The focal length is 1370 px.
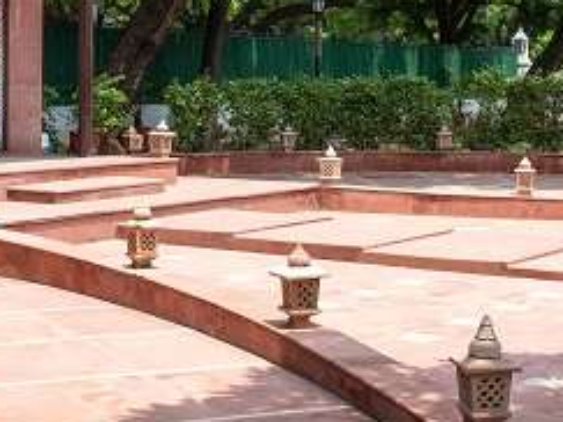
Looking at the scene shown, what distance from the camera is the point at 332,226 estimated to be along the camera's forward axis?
15.9 metres

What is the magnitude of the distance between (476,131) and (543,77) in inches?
62.3

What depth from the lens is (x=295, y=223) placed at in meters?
15.8

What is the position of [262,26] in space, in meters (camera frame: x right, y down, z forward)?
(-0.48, -4.77, 35.30)

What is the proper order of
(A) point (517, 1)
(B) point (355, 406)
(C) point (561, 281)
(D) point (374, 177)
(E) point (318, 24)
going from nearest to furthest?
(B) point (355, 406) → (C) point (561, 281) → (D) point (374, 177) → (E) point (318, 24) → (A) point (517, 1)

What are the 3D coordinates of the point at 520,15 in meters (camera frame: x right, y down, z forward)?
(7.01, -5.74, 39.87)

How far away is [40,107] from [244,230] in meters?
5.33

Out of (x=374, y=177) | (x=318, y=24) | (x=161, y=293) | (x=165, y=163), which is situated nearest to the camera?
(x=161, y=293)

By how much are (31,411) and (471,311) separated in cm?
430

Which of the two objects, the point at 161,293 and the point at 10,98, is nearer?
the point at 161,293

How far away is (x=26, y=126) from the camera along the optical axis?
18.6 meters

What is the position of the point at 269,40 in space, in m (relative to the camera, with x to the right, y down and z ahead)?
(-0.24, -3.59, 28.71)

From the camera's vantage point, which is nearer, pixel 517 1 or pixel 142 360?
pixel 142 360

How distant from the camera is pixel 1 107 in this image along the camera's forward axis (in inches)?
733

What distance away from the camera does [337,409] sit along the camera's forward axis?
293 inches

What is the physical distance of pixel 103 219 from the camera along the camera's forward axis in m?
14.5

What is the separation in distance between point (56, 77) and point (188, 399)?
658 inches

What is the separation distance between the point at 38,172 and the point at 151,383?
8330mm

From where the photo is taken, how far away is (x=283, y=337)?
842 centimetres

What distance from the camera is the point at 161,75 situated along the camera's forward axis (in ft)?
87.4

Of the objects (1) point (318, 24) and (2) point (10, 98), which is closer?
(2) point (10, 98)

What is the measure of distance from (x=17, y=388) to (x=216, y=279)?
4.42 meters

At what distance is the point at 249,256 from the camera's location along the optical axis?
13.9 metres
